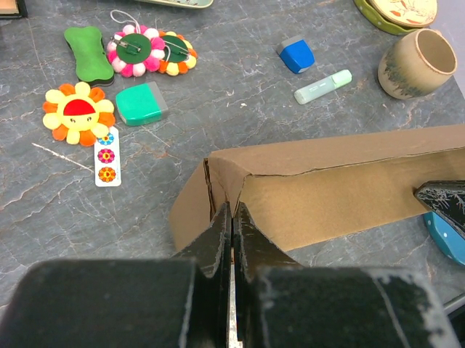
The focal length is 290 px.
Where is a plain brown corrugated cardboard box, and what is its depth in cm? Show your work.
Position in the image: (312, 191)
Endpoints: (313, 139), (324, 240)
Span in the image = √((324 - 313)² + (240 - 139)²) = 102 px
Physical span ≈ 6.5 cm
Distance from the camera = focal length · physical span / span in the image = 290 · 6.5 / 102 = 18.5 cm
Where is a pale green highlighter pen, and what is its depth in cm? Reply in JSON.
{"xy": [330, 83], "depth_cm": 44.4}
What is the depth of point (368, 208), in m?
0.192
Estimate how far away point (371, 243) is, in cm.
40.3
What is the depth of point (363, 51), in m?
0.516
